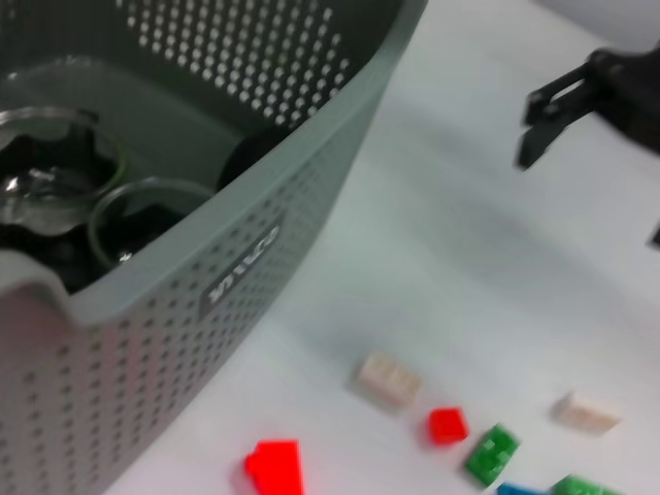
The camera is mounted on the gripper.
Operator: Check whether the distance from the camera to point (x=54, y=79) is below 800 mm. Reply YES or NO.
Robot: YES
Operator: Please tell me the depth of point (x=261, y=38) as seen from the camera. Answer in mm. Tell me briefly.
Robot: 397 mm, roughly.
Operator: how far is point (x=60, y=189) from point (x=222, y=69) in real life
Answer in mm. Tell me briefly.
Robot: roughly 139 mm
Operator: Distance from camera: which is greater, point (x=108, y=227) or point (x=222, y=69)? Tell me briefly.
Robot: Point (x=222, y=69) is deeper.
